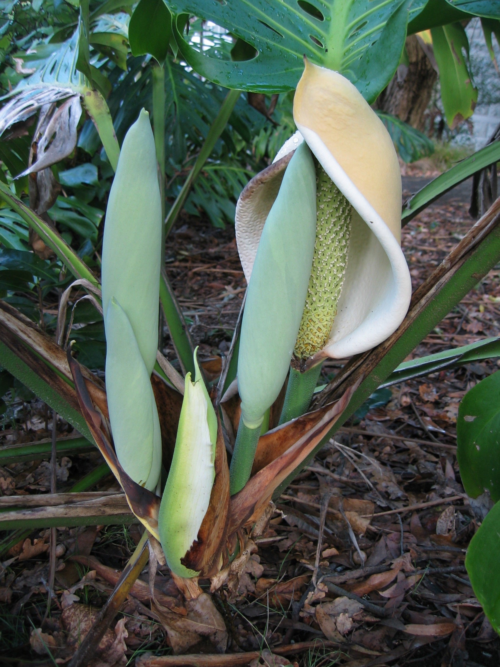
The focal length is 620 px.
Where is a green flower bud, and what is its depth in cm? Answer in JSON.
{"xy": [135, 237], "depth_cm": 47.7}
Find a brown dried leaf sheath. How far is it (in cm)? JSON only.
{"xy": [99, 435], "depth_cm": 57.2}
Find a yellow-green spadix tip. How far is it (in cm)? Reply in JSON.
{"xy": [324, 266], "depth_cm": 52.9}
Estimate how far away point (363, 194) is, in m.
0.45
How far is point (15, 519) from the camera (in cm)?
64.6
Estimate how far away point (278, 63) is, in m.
0.75
